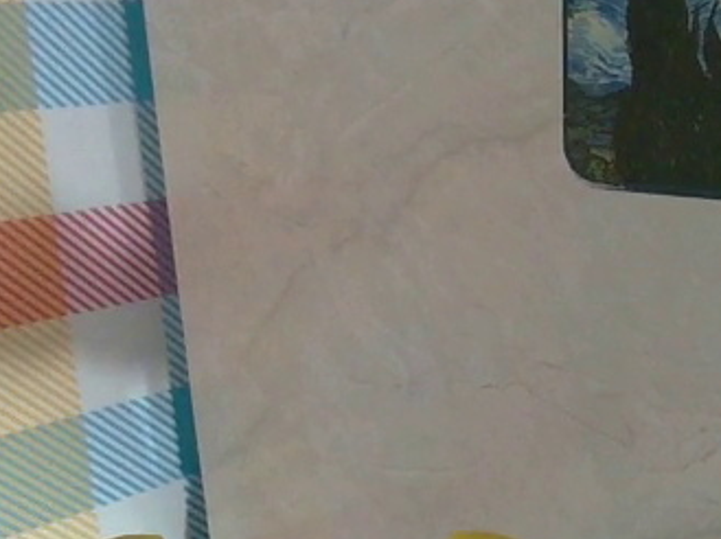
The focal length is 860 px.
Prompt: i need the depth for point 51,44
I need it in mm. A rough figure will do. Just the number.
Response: 696

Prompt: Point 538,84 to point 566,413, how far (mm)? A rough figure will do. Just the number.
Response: 149

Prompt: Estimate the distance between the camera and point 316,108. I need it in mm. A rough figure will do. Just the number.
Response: 513

